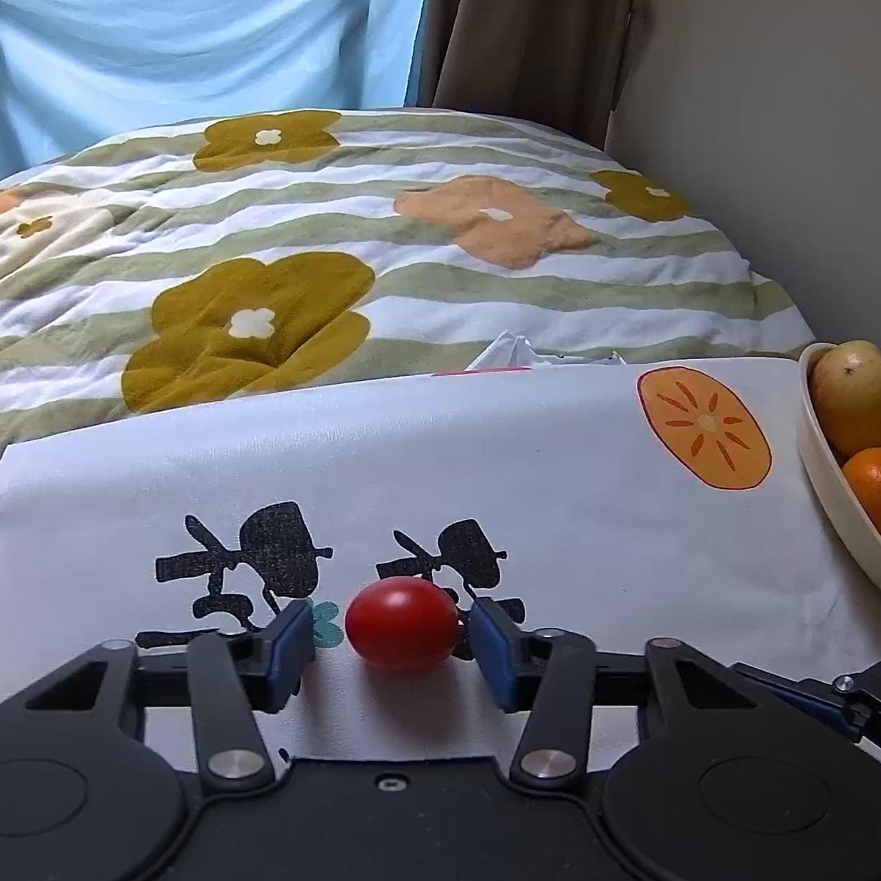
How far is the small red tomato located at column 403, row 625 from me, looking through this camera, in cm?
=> 14.3
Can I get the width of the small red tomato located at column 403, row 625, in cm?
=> 3.3
